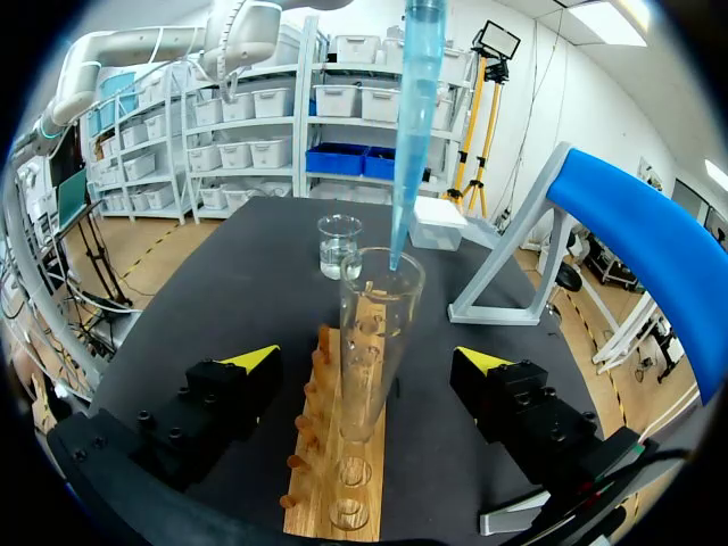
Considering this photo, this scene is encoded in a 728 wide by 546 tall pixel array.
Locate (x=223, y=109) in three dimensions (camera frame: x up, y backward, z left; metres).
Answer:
(1.295, -1.400, 1.205)

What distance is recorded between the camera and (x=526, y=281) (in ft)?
1.371

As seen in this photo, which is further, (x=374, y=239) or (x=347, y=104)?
(x=347, y=104)

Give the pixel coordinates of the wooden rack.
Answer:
(309,484)

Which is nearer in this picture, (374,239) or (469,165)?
(374,239)

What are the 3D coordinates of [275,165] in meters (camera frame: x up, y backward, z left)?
(0.792, -1.674, 0.733)

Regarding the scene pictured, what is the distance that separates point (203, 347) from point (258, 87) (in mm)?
2394

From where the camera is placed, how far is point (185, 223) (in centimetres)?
196.3

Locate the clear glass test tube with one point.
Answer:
(370, 342)

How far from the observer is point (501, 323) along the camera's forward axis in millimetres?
317

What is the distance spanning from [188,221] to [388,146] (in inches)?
86.89

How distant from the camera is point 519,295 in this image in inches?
15.00

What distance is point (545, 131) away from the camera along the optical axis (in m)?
1.689

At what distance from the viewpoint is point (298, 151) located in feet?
5.226

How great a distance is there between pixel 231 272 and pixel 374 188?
6.123 ft

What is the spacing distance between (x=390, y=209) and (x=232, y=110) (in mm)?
1796

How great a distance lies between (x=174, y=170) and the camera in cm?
162.6

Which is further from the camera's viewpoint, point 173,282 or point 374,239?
point 374,239

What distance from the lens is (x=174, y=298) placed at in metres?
0.288
